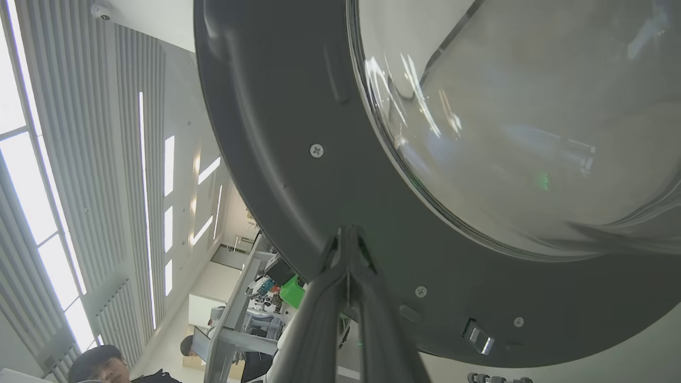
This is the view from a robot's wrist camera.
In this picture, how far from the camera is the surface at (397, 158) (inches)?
About 5.5 in from the camera.
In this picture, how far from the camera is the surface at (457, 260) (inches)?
About 6.1 in from the camera.
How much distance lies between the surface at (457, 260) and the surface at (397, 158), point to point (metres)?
That's roughly 0.072 m.
